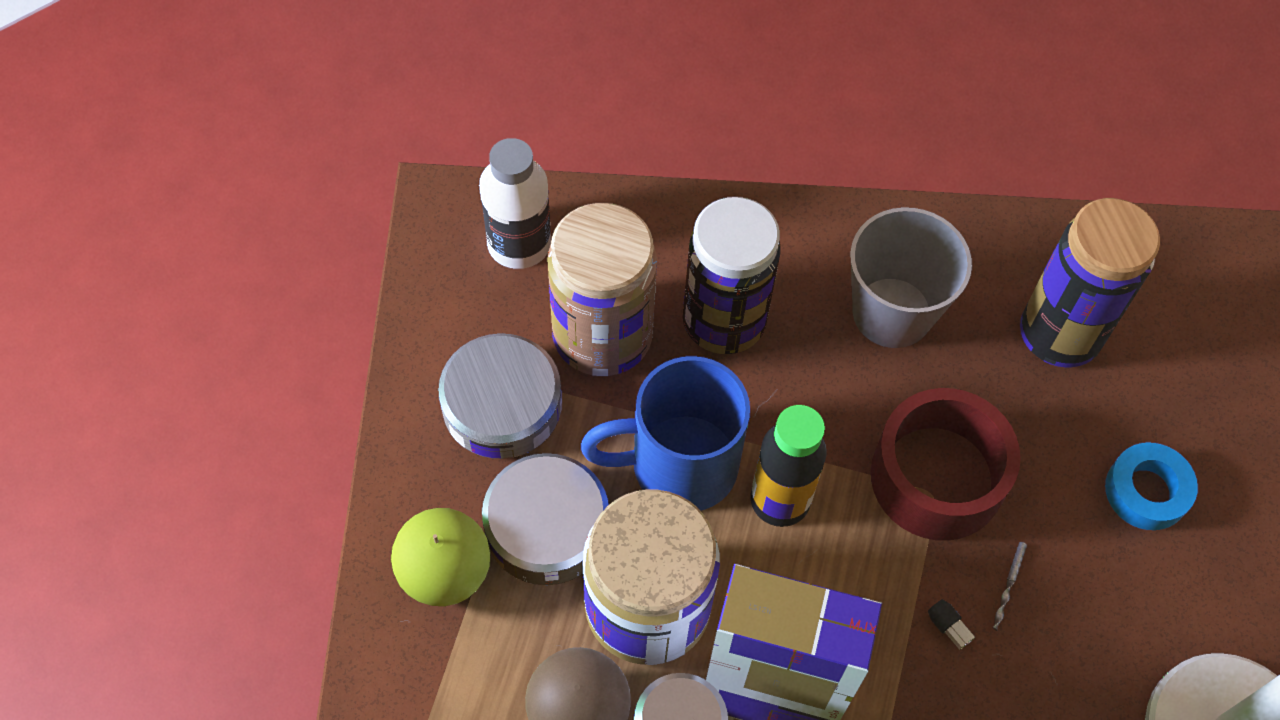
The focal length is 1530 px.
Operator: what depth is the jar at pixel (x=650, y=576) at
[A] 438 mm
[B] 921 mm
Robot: [B]
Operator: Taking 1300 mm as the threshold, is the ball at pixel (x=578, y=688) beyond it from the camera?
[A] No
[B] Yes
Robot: [A]
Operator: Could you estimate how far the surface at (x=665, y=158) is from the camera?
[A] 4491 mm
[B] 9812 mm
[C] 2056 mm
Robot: [C]
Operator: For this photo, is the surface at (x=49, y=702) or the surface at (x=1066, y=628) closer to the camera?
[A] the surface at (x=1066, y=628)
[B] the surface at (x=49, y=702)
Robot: [A]
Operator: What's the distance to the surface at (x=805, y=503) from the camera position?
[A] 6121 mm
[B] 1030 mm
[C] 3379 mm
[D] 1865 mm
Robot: [B]
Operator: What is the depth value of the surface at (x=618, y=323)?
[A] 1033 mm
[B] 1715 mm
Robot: [A]
